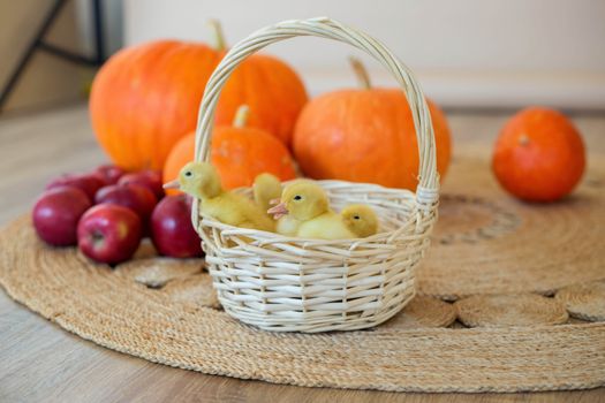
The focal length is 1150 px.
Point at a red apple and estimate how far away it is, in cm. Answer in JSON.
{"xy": [108, 233], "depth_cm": 134.9}
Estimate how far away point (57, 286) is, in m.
1.30
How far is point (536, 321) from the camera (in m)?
1.21
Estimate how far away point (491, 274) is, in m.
1.33
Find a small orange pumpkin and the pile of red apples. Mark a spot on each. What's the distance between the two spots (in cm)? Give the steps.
Small orange pumpkin: at (365, 136), depth ≈ 151.3 cm
Pile of red apples: at (115, 215), depth ≈ 135.9 cm
Difference in the image plane ≈ 32.2 cm
Depth difference = 151.3 - 135.9 = 15.4 cm
Distance = sqrt(difference in the image plane^2 + depth difference^2) = sqrt(32.2^2 + 15.4^2) = 35.7 cm
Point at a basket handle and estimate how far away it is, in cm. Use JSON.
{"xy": [347, 38], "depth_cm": 112.2}
